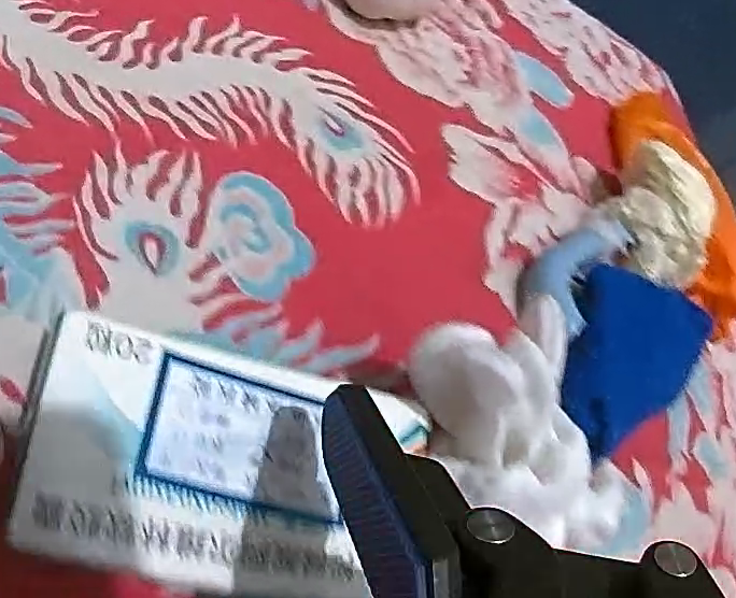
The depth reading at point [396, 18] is 25cm.
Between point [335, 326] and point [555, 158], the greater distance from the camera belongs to point [555, 158].
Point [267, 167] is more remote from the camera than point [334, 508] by 5cm.
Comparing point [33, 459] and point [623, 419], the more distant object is point [623, 419].
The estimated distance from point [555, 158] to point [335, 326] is 16cm.
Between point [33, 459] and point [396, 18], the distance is 22cm.
